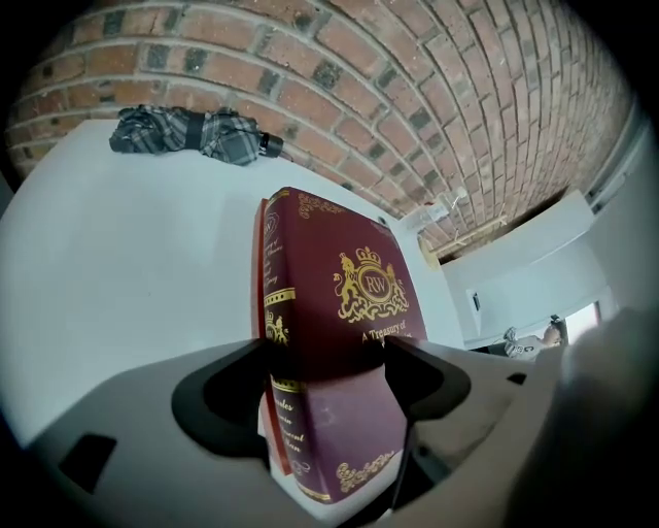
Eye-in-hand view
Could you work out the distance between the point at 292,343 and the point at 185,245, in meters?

0.138 m

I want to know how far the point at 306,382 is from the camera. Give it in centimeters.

8.1 cm

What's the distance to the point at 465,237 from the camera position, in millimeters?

460 mm

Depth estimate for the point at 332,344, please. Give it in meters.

0.097 m

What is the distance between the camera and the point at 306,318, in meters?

0.079 m

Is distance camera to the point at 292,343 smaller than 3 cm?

no

